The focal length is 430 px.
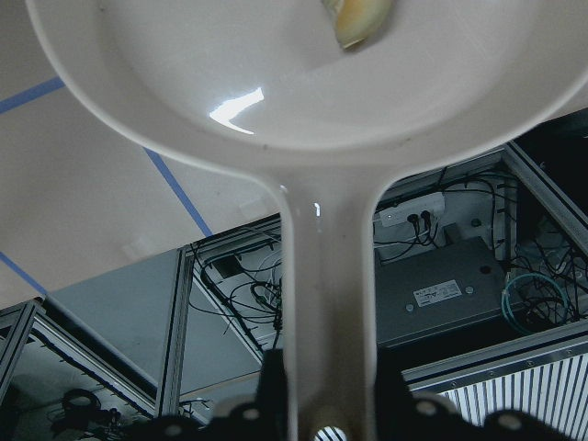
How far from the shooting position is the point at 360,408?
12.8cm

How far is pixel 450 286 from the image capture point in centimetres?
136.0

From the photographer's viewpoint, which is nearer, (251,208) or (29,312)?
(251,208)

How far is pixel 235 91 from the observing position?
18.4 cm

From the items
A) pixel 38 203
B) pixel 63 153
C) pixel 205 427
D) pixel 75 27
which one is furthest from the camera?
pixel 38 203

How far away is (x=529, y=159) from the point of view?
124.2cm

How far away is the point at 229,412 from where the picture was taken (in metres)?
0.108

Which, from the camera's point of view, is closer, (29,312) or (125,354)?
(29,312)

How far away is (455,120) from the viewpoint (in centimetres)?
17.5

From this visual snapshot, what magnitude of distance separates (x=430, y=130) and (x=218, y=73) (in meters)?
0.093

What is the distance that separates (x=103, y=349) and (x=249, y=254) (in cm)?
98.5

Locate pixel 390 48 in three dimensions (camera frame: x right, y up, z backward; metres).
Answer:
(0.040, 0.074, -0.181)

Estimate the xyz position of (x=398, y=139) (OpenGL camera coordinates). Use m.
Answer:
(0.043, 0.035, -0.178)

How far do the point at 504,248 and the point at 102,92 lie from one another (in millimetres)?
1676

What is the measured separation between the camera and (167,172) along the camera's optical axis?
1.530 ft

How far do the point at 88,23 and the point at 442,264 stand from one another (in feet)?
4.618

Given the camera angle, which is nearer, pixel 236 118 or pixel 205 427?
pixel 205 427

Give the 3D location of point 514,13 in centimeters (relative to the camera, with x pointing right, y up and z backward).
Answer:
(8.9, 8.5, -17.3)

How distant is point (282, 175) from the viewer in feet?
0.481

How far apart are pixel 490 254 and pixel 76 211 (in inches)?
50.13

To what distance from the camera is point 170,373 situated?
1.161 meters

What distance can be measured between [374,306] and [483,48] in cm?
11.9

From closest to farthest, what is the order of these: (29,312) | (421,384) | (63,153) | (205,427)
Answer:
(205,427) < (63,153) < (421,384) < (29,312)
